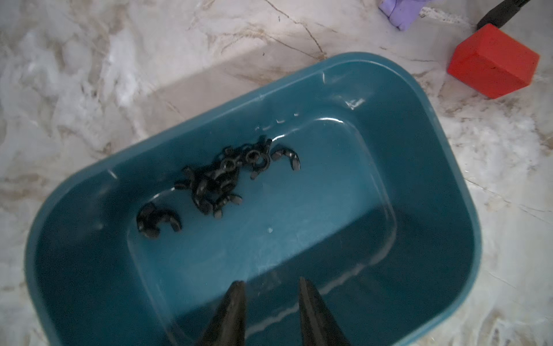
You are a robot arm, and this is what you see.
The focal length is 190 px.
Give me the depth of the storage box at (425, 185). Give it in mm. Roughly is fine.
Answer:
around 133mm
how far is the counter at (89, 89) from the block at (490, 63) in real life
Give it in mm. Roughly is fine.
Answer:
around 337mm
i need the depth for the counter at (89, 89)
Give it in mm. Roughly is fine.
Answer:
around 160mm
